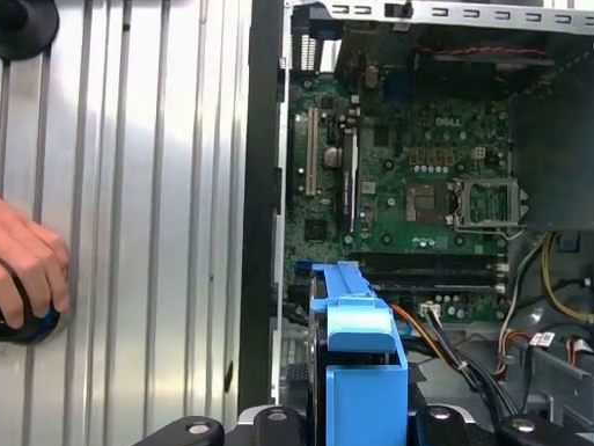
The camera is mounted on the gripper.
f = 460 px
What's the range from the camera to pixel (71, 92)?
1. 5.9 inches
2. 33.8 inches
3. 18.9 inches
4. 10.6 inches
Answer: 3
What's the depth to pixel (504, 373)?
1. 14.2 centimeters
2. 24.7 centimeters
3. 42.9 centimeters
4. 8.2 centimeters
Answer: 3
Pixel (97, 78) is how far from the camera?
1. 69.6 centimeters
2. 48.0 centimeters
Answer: 2
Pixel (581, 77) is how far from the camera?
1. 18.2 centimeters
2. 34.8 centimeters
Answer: 2
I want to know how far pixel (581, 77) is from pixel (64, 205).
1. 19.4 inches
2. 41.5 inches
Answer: 1
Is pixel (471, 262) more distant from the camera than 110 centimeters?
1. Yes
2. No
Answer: 2
